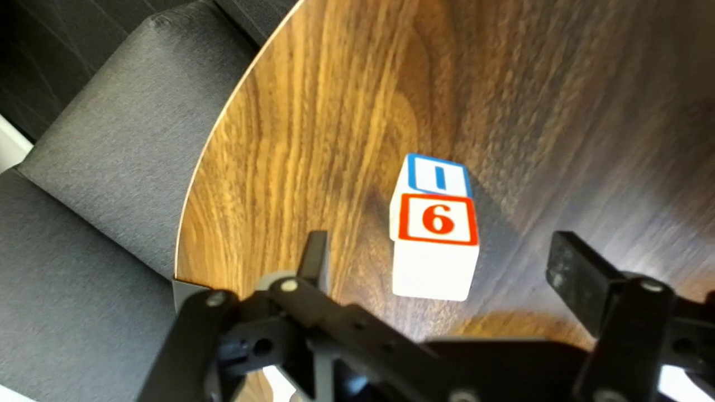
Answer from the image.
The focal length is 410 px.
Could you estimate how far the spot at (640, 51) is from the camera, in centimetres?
15.5
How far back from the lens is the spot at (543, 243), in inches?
8.6
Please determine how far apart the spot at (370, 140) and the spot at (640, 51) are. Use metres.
0.111
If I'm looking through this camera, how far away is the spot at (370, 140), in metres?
0.192
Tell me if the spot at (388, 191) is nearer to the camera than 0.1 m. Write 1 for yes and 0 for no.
0
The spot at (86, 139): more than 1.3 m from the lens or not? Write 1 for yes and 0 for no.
0
